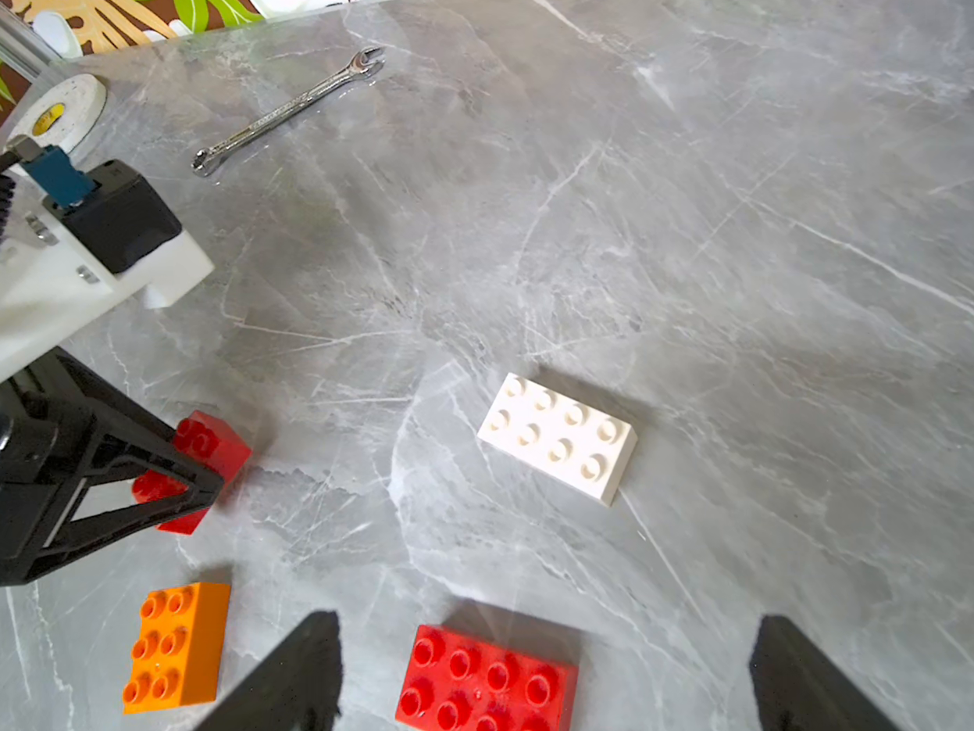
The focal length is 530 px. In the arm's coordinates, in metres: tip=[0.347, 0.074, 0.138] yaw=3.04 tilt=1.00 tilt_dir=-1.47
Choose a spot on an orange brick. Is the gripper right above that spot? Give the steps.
Orange brick: at (182, 629)
Spot straight below the gripper: (650, 649)
Error right in the image: about -0.215 m
Error up in the image: about 0.006 m
Image right, in the arm's axes = (cos(yaw), sin(yaw)) = (cos(3.04), sin(3.04)) = (-0.995, 0.101)
Image up, in the arm's axes = (-sin(yaw), cos(yaw)) = (-0.101, -0.995)
Move = error right * image right + error up * image up = -0.215 * (-0.995, 0.101) + 0.006 * (-0.101, -0.995) = (0.213, -0.028) m
Goal = tip + move = (0.347, 0.074) + (0.213, -0.028) = (0.560, 0.046) m
Length of the move = sqrt(0.213^2 + (-0.028)^2) = 0.215 m
Lined up (within 0.02 m)? 0.215 >= 0.02, so no
